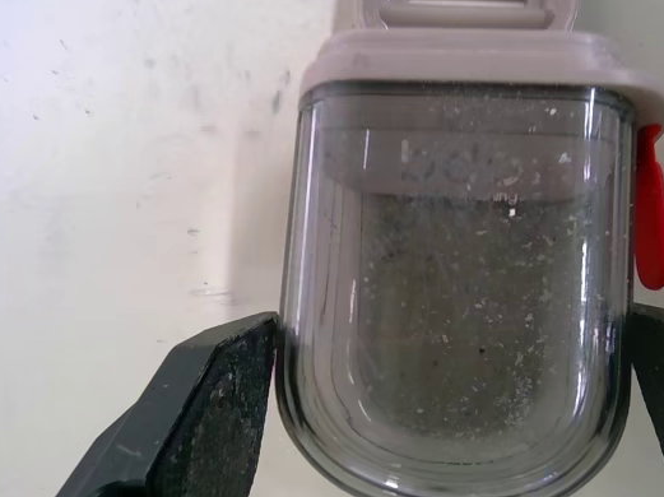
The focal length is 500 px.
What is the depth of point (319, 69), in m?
0.094
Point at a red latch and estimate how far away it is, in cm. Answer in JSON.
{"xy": [649, 224], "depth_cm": 9.3}
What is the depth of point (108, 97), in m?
0.141
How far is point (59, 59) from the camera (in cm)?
14.5
